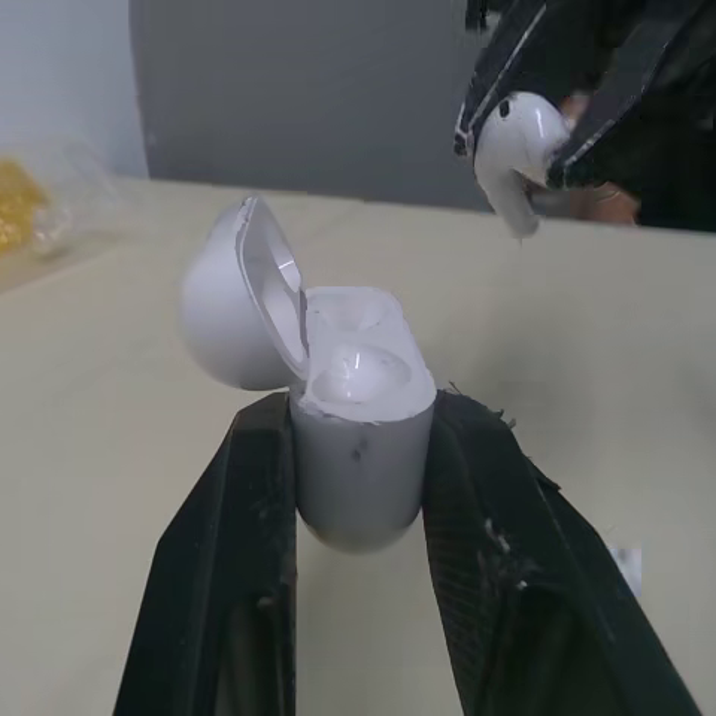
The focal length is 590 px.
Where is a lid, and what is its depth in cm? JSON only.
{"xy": [242, 294], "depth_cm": 7.8}
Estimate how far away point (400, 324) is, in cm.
9.7
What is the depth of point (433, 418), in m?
0.081
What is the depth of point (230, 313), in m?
0.079
